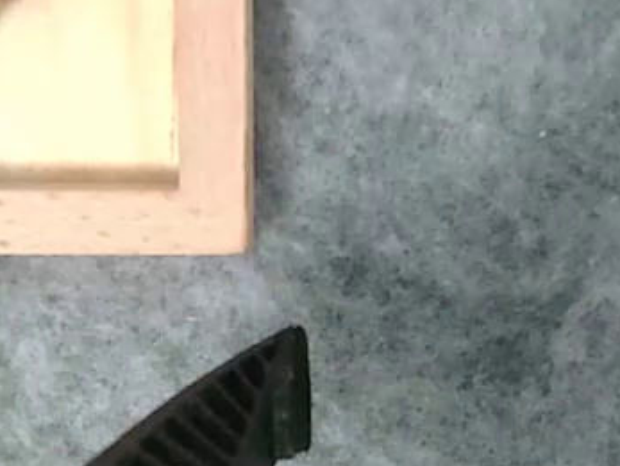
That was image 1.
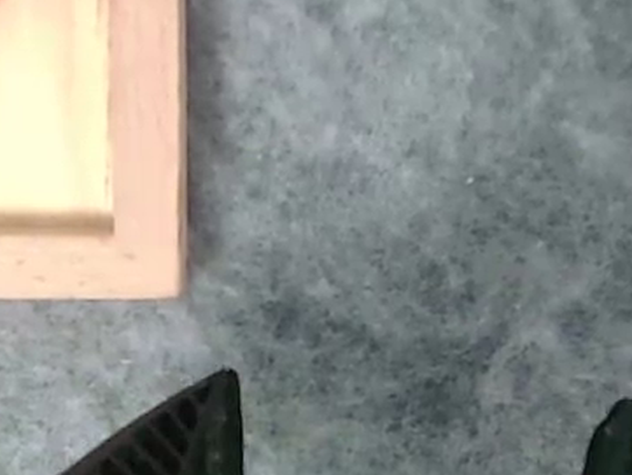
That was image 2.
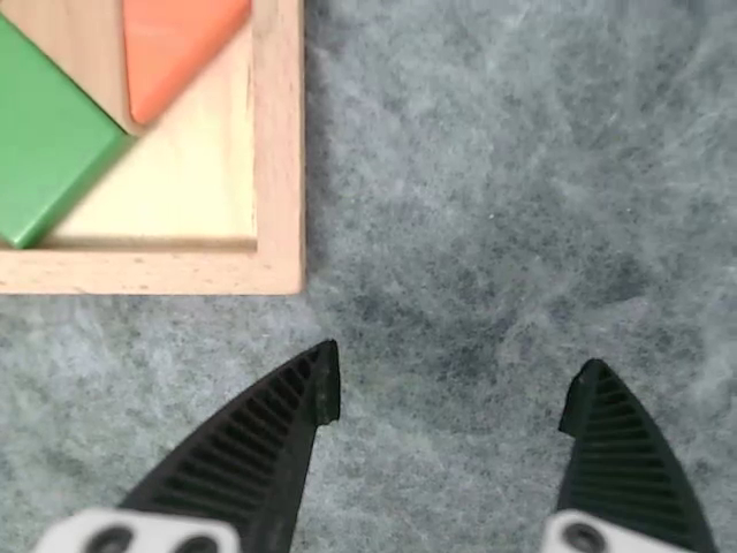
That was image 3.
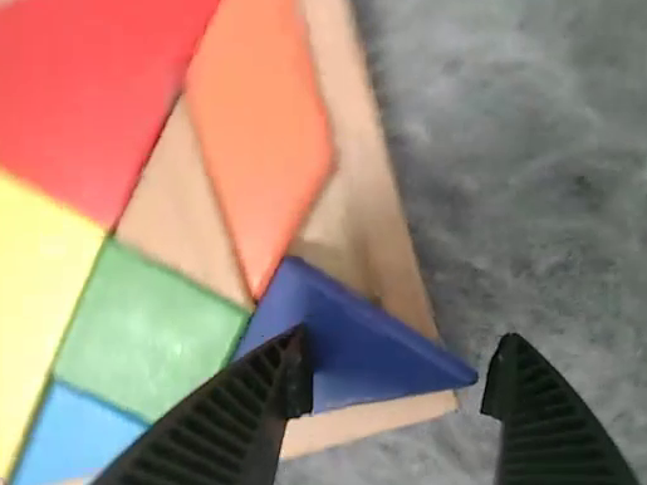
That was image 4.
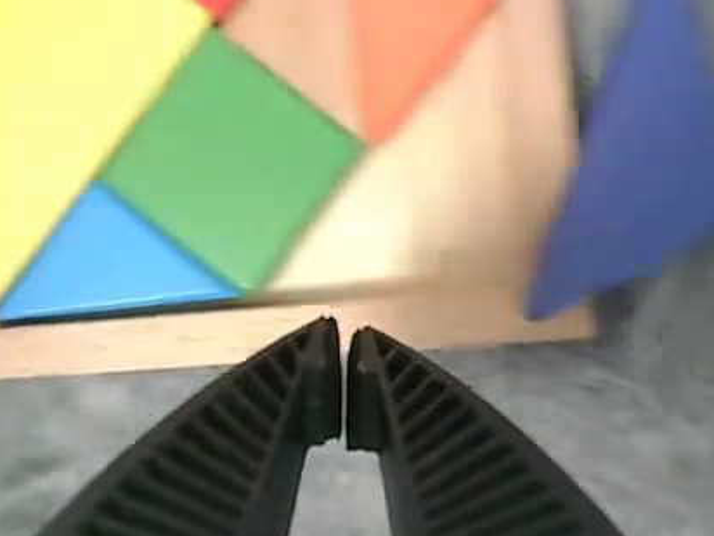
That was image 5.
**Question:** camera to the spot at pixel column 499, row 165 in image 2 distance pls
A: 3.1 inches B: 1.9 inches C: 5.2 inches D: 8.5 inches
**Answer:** C

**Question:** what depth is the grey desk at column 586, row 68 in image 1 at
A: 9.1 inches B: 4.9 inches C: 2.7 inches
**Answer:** B

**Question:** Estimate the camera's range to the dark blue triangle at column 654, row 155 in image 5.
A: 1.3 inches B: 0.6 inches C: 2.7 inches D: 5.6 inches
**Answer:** D

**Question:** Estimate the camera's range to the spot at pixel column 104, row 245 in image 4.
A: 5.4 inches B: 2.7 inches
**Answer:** A

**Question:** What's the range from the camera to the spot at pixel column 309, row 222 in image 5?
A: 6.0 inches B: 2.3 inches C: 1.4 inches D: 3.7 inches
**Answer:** A

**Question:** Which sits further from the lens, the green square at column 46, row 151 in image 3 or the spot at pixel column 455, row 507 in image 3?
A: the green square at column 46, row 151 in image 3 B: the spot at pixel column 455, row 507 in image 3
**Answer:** B

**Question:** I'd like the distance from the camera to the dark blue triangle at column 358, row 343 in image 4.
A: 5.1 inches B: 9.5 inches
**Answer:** A

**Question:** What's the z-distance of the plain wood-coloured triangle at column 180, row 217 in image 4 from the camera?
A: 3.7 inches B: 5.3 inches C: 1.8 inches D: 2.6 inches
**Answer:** B

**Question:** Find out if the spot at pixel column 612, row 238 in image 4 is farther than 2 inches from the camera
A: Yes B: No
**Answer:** A

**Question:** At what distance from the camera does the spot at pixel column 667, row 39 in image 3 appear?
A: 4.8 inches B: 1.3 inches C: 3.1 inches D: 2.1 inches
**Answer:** A

